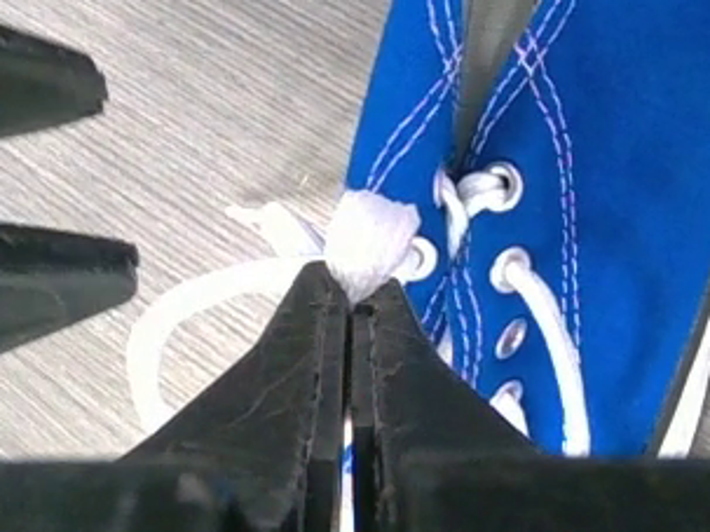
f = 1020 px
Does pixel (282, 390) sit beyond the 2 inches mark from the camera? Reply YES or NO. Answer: YES.
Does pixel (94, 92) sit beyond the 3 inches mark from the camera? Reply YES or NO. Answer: YES.
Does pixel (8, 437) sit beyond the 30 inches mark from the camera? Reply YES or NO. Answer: NO.
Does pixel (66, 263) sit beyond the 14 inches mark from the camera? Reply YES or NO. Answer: NO.
